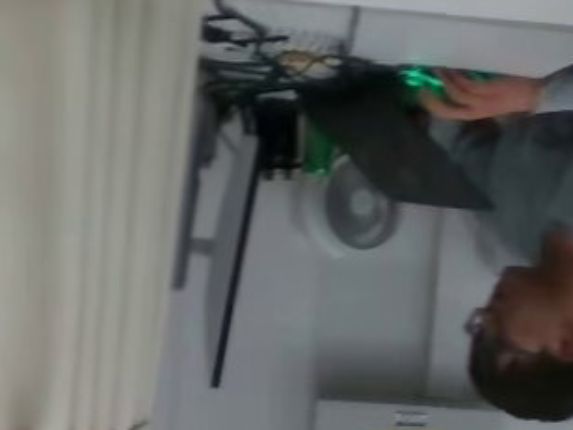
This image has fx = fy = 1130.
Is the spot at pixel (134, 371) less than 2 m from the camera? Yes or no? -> Yes
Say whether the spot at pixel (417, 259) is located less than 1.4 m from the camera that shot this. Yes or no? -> No
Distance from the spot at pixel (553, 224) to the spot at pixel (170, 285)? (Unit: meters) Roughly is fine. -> Roughly 1.2 m.
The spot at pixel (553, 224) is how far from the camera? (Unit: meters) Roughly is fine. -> Depth: 1.9 m.
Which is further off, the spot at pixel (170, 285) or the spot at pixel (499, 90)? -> The spot at pixel (499, 90) sits farther back.
